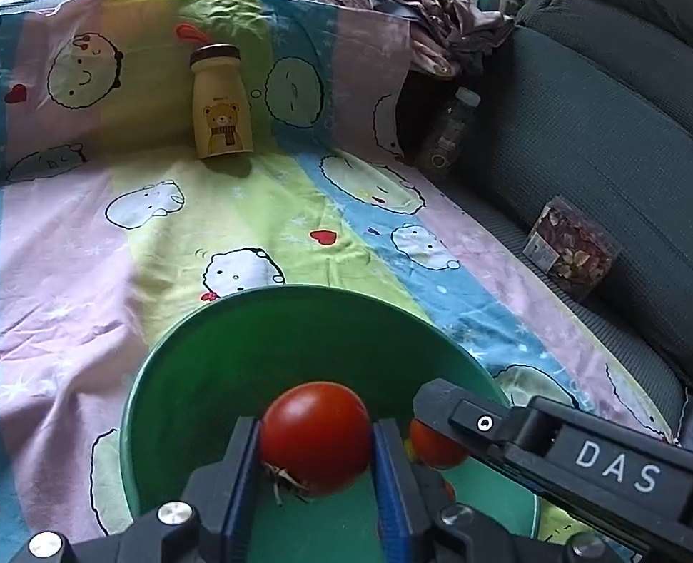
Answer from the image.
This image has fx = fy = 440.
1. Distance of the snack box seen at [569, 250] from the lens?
~54.2 centimeters
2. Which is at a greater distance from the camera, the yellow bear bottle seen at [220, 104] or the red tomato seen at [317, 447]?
the yellow bear bottle
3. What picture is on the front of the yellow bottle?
a cartoon bear wearing a scarf
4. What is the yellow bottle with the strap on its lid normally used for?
holding drinks
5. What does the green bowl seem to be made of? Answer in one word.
plastic
